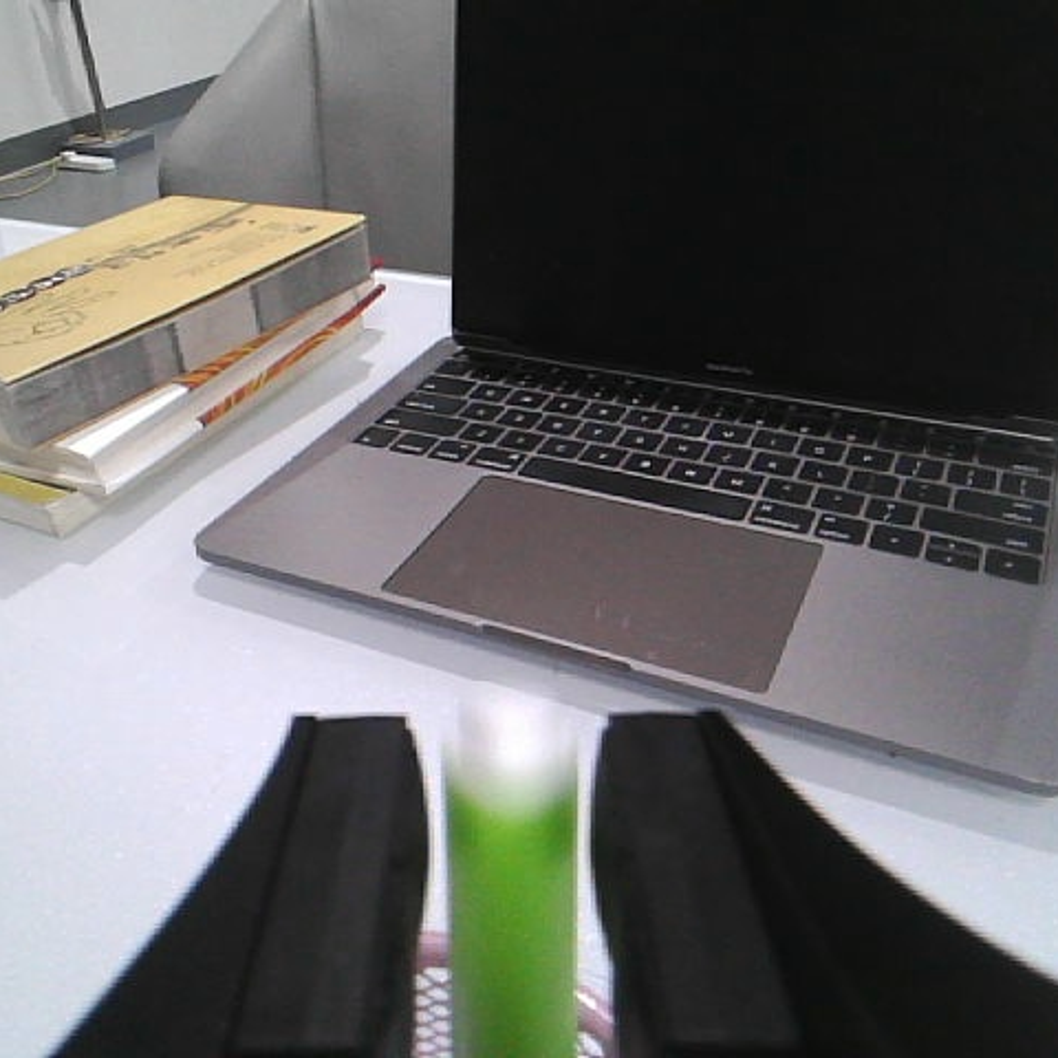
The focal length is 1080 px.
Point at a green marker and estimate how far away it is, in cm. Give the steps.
Position in the image: (512, 765)
Edges: (450, 873), (574, 873)
Size in pixels = 574 - 450 = 124 px
Actual size ≈ 1.3 cm
Distance from the camera = focal length · actual size / size in pixels = 1080 · 1.3 / 124 = 11.3 cm
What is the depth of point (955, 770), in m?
0.31
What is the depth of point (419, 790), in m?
0.10
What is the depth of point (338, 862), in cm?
8.8
